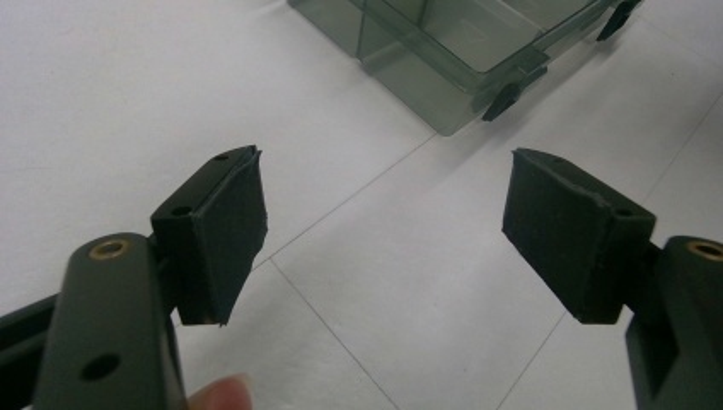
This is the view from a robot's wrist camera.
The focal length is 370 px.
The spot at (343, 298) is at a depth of 13.6 cm.
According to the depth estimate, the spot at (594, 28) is 22.3 cm from the camera.
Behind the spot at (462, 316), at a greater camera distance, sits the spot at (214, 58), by 4.2 cm.
